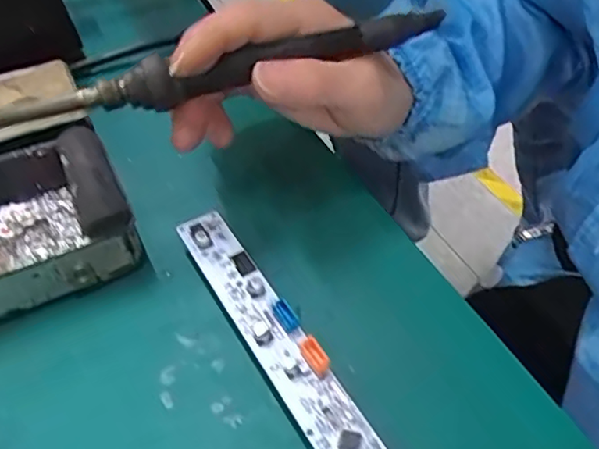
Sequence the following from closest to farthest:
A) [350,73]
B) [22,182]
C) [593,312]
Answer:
[350,73] < [22,182] < [593,312]

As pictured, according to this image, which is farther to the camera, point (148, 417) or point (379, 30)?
point (379, 30)

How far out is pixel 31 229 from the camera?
0.294 m

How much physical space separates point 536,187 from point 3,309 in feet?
2.759

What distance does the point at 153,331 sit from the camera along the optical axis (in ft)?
0.880

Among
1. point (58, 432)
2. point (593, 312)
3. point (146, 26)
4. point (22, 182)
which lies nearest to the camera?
point (58, 432)

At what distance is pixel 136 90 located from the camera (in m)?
0.261

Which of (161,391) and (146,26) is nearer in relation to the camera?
(161,391)

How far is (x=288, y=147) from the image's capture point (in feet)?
1.148

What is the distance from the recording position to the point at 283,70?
0.259 metres

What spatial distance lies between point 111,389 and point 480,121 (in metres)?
0.231

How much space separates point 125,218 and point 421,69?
0.548 ft

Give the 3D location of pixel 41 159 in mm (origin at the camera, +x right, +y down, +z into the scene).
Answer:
(-128, -32, 316)

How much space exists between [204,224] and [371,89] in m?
0.100

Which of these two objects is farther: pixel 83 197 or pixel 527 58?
pixel 527 58

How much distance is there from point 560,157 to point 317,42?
0.754 metres

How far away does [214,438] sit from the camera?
233 millimetres

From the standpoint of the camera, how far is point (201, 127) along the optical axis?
280 mm

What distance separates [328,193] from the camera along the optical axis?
32.5 cm

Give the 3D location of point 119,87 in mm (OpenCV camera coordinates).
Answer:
(-74, -56, 260)

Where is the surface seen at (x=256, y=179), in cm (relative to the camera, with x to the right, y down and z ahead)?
(-2.3, -2.4, 33.6)

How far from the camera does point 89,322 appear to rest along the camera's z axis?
0.274 meters

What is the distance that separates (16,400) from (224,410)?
82 mm
